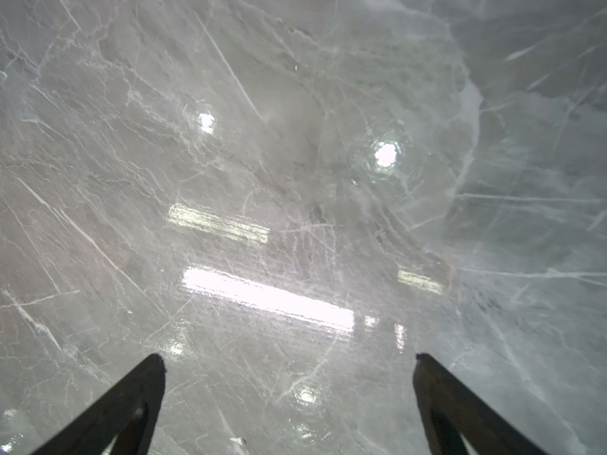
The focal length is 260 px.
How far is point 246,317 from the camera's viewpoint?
17.6 centimetres

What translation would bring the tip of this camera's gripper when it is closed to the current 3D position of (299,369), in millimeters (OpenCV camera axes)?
(1, 43, 83)

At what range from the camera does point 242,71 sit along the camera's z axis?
14.3 centimetres

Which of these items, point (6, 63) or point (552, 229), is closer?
point (552, 229)

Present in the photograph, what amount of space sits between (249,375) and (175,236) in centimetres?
10.8

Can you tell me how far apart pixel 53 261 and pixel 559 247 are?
335 mm

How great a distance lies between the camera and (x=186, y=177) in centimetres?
16.0

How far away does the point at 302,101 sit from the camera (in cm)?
14.2

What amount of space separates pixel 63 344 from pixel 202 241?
166 millimetres

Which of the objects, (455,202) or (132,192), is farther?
(132,192)

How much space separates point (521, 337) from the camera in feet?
0.504

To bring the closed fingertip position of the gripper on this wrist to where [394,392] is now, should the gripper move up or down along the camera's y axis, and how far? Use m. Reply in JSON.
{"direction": "down", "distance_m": 0.052}

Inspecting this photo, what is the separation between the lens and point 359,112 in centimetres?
13.9

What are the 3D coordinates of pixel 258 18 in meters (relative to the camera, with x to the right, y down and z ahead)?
(-0.025, -0.106, 0.136)

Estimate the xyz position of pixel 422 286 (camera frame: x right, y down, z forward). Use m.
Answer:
(0.069, 0.032, 0.155)

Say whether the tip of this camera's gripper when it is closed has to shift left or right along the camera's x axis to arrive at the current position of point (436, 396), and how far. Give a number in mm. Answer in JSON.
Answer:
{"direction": "right", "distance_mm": 47}

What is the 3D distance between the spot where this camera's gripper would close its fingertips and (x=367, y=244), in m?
0.082

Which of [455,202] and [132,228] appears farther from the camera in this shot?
[132,228]

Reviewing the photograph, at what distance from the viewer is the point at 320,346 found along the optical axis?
6.80 inches

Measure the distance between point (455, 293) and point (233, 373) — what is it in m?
0.158

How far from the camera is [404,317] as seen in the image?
0.526 ft

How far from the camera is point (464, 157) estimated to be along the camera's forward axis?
138 millimetres

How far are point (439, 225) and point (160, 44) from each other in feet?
0.621

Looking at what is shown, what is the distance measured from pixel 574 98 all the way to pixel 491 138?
3.6 centimetres

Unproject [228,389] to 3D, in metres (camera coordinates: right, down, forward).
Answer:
(-0.057, 0.114, 0.191)
